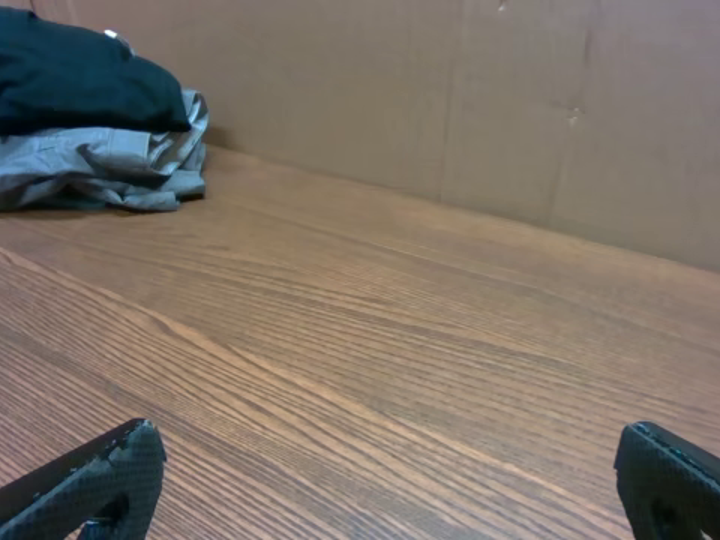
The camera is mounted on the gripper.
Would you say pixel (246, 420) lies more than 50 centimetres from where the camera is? No.
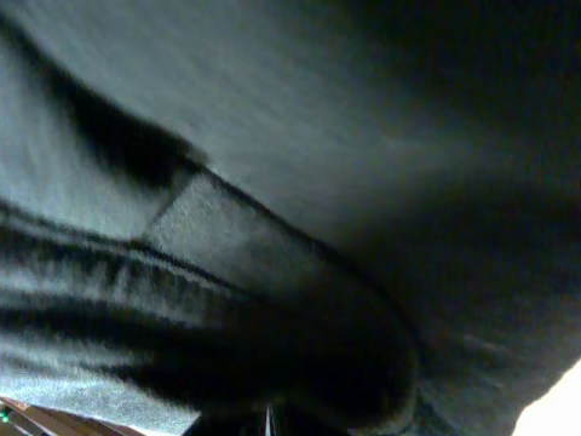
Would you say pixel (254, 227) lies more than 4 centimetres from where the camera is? Yes.
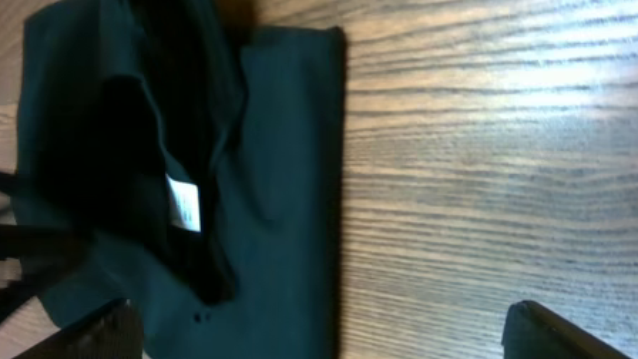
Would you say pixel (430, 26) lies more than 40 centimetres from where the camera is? No.
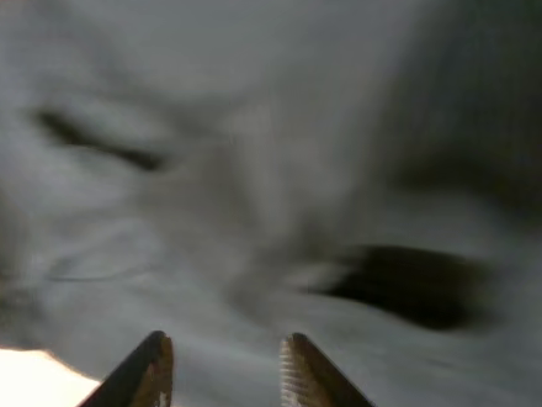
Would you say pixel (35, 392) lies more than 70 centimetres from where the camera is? No.
